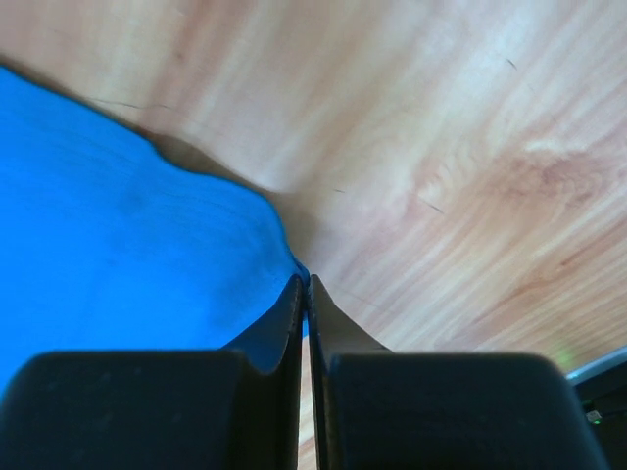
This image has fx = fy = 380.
fingertip advance needed to reach the blue cloth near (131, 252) - 3 cm
the blue cloth left/right of gripper - left
